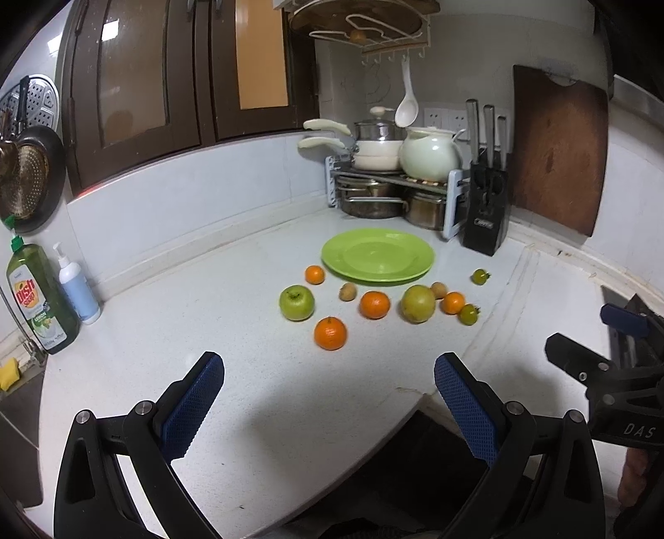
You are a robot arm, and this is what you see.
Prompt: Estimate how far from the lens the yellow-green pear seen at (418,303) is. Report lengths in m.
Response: Approximately 0.319 m.

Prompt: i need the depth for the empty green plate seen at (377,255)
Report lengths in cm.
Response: That's 50.4 cm.

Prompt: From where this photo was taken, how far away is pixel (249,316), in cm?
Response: Roughly 37.6 cm.

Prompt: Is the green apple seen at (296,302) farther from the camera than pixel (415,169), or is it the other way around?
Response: Farther: pixel (415,169)

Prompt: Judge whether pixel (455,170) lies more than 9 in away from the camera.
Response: yes

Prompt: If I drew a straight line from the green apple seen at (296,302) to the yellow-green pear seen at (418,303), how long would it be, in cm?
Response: ~16.1 cm

